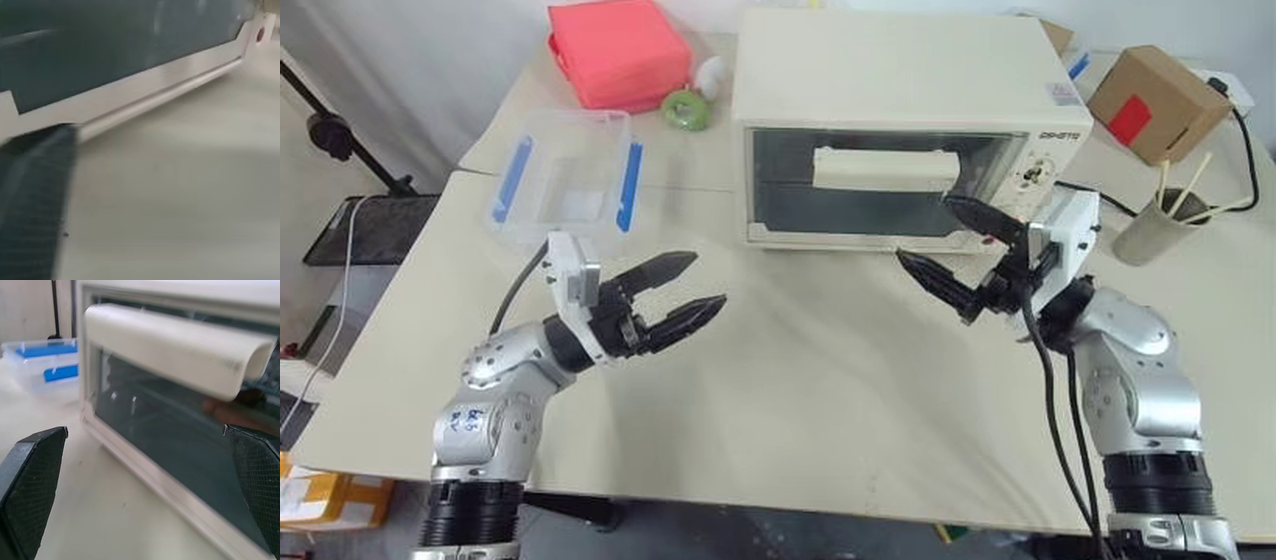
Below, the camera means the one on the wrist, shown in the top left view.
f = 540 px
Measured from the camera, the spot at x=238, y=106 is 400 mm away.
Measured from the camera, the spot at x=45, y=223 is 82 mm away.
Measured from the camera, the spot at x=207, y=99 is 397 mm away.
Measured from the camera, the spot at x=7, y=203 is 71 mm away.
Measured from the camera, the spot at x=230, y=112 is 389 mm away.
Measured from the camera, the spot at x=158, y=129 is 346 mm away.
